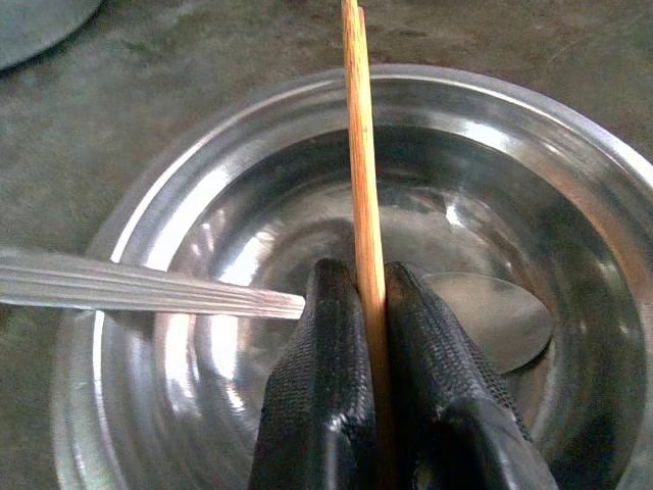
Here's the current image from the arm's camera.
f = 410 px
1. Which is nearest the camera out of point (641, 298) and point (103, 140)?
Point (641, 298) is closer.
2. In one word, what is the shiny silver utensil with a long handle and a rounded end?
Spoon
3. Which is farther from the spot the photo was taken from, point (267, 265) or the steel bowl near (571, 204)?
Point (267, 265) is deeper.
4. Is point (93, 207) farther from the camera than the steel spoon near (154, 289)?
yes
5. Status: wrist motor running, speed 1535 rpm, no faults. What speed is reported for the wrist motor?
1535 rpm
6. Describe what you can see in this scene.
A shiny round metal bowl sits on a dark, greyish surface with a metal spoon resting in it. Black gripper fingers hold a thin wooden stick above the bowl. Part of another rounded grey object shows in the top left corner.
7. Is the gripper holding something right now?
Yes, a thin stick is held between its fingers.
